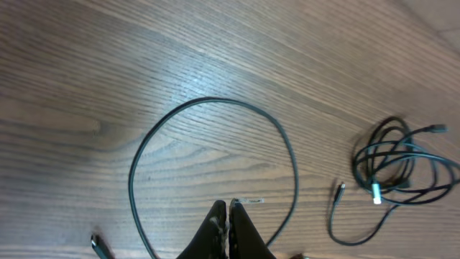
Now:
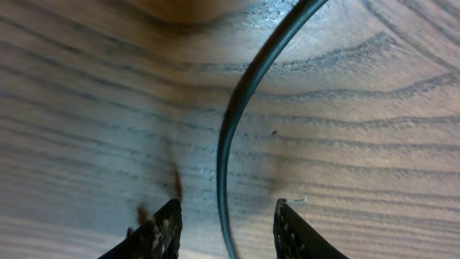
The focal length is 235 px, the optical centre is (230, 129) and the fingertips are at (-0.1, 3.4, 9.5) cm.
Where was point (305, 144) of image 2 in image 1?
[163, 181]
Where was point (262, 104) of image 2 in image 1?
[141, 168]
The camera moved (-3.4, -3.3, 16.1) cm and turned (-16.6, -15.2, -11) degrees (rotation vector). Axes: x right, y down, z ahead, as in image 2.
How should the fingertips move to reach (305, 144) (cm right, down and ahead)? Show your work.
Same point in image 1: (163, 181)
Lens distortion: small
With the camera's turn undone = (163, 181) rotated by (16.6, 15.2, 11) degrees = (226, 104)
Parallax in x = 226 − 305 = -79 px
Pixels from centre = 226 − 230 = -4 px
Depth = (focal length × move right − pixels from centre × move ahead) / parallax = (235 × (-3.4) − (-4) × 16.1) / (-79) = (-799 − (-64.4)) / (-79) = -734.6 / (-79) = 9.3 cm
Right of the camera = (x − centre x) × depth / focal length = (305 − 230) × 9.3 / 235 = 3.0 cm
Down from the camera = (y − centre y) × depth / focal length = (144 − 129) × 9.3 / 235 = 0.6 cm
Offset = (right, down, depth) − fingertips = (3.0, 0.6, 9.3) − (-0.1, 3.4, 9.5) = (3.1, -2.8, -0.2) cm
Between the fingers? no
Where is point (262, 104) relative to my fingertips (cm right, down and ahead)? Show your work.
Same point in image 1: (141, 168)
Lens distortion: small
With the camera's turn undone = (141, 168) rotated by (16.6, 15.2, 11) degrees = (208, 88)
Parallax in x = 208 − 262 = -54 px
Pixels from centre = 208 − 230 = -22 px
Depth = (focal length × move right − pixels from centre × move ahead) / parallax = (235 × (-3.4) − (-22) × 16.1) / (-54) = (-799 − (-354.2)) / (-54) = -444.8 / (-54) = 8.2 cm
Right of the camera = (x − centre x) × depth / focal length = (262 − 230) × 8.2 / 235 = 1.1 cm
Down from the camera = (y − centre y) × depth / focal length = (104 − 129) × 8.2 / 235 = -0.9 cm
Offset = (right, down, depth) − fingertips = (1.1, -0.9, 8.2) − (-0.1, 3.4, 9.5) = (1.2, -4.3, -1.3) cm
Between the fingers? no
